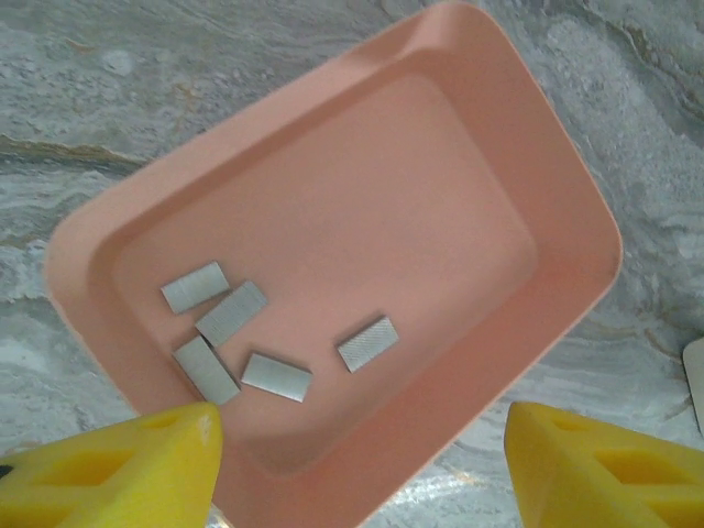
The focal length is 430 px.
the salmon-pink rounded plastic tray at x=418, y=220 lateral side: right
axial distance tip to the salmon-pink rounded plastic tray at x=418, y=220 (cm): 11.9
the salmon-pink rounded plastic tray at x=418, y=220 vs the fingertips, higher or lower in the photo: higher
